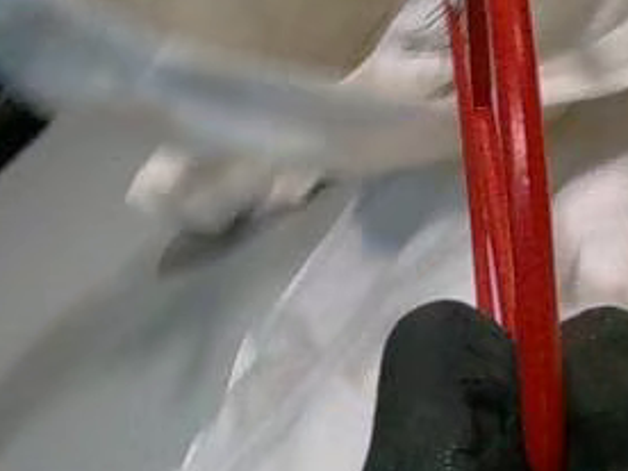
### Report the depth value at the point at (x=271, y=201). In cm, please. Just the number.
42.1

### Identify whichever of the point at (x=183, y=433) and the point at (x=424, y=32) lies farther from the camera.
point at (x=183, y=433)

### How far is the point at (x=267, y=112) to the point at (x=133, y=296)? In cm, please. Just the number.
25.1

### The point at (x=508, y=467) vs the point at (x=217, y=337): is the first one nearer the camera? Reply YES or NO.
YES

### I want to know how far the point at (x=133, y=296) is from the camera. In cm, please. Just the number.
45.4

